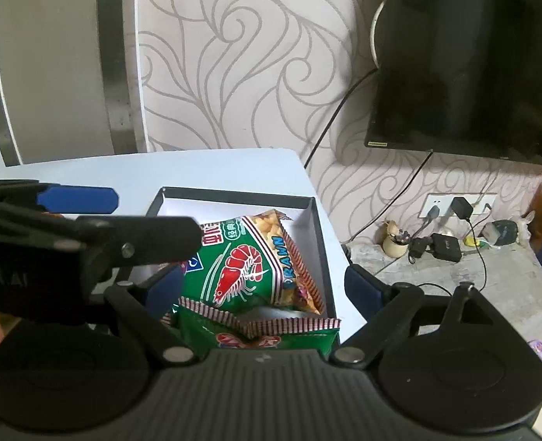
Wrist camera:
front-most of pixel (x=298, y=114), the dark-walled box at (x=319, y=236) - the dark-walled box at (x=319, y=236)
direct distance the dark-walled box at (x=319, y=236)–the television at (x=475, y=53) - 53.7 cm
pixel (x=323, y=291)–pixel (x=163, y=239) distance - 15.4 cm
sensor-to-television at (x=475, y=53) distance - 41.6 cm
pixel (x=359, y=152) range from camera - 64.8 cm
